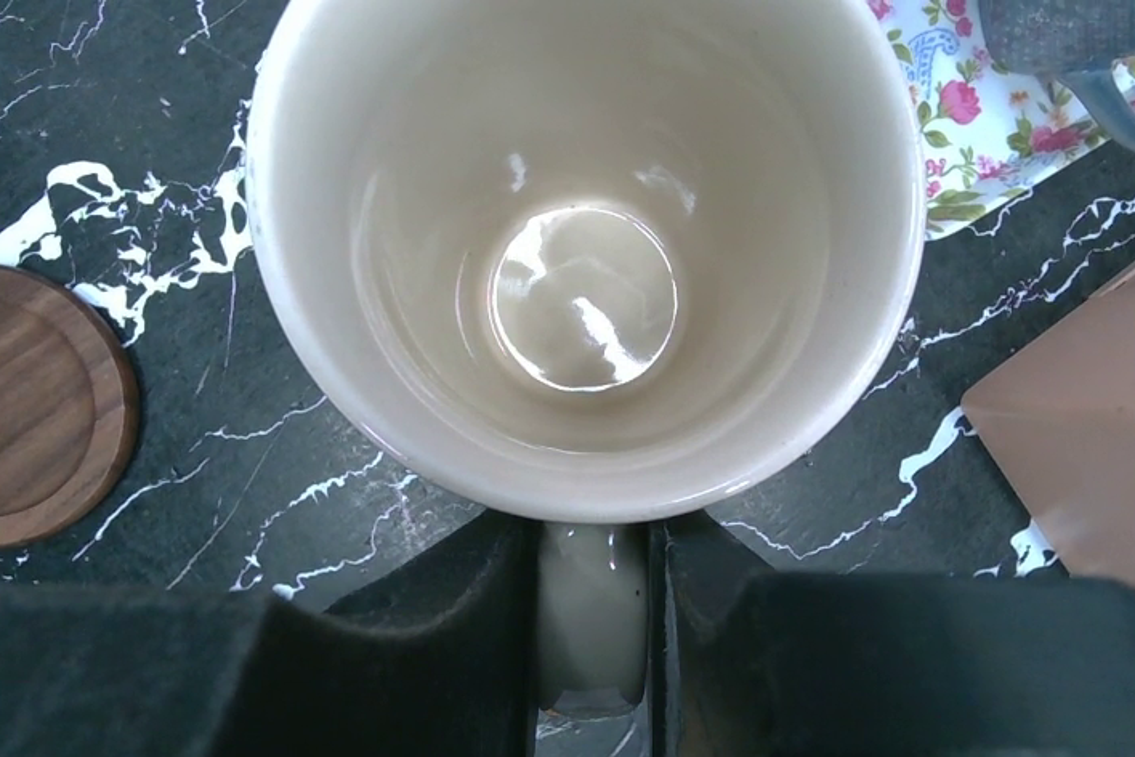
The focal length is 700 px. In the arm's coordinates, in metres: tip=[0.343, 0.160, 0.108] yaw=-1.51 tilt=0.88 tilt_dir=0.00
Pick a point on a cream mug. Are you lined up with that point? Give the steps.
Cream mug: at (589, 204)
Where the gripper would land, going straight down: (598, 474)
Error right in the image ≈ -0.003 m
Error up in the image ≈ 0.056 m
Image right, in the arm's axes = (cos(yaw), sin(yaw)) = (cos(-1.51), sin(-1.51)) = (0.061, -0.998)
Image up, in the arm's axes = (-sin(yaw), cos(yaw)) = (0.998, 0.061)
Move = error right × image right + error up × image up = -0.003 × (0.061, -0.998) + 0.056 × (0.998, 0.061) = (0.056, 0.006) m
Target = tip + move = (0.343, 0.160) + (0.056, 0.006) = (0.399, 0.166) m
Distance to move = √(0.056² + 0.006²) = 0.056 m
Lined up (within 0.02 m)? 0.056 ≥ 0.02, so no
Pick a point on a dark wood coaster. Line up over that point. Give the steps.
Dark wood coaster: at (45, 385)
Where the gripper would land, going straight down: (598, 474)
Error right in the image ≈ -0.173 m
Error up in the image ≈ 0.021 m
Image right, in the arm's axes = (cos(yaw), sin(yaw)) = (cos(-1.51), sin(-1.51)) = (0.061, -0.998)
Image up, in the arm's axes = (-sin(yaw), cos(yaw)) = (0.998, 0.061)
Move = error right × image right + error up × image up = -0.173 × (0.061, -0.998) + 0.021 × (0.998, 0.061) = (0.010, 0.174) m
Target = tip + move = (0.343, 0.160) + (0.010, 0.174) = (0.353, 0.334) m
Distance to move = √(0.010² + 0.174²) = 0.174 m
Lined up already (within 0.02 m)? 0.174 ≥ 0.02, so no
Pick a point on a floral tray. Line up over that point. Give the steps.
Floral tray: at (1009, 127)
Where the gripper would land, going straight down: (598, 474)
Error right in the image ≈ 0.152 m
Error up in the image ≈ 0.113 m
Image right, in the arm's axes = (cos(yaw), sin(yaw)) = (cos(-1.51), sin(-1.51)) = (0.061, -0.998)
Image up, in the arm's axes = (-sin(yaw), cos(yaw)) = (0.998, 0.061)
Move = error right × image right + error up × image up = 0.152 × (0.061, -0.998) + 0.113 × (0.998, 0.061) = (0.122, -0.145) m
Target = tip + move = (0.343, 0.160) + (0.122, -0.145) = (0.465, 0.015) m
Distance to move = √(0.122² + (-0.145)²) = 0.189 m
Lined up already (within 0.02 m)? 0.189 ≥ 0.02, so no
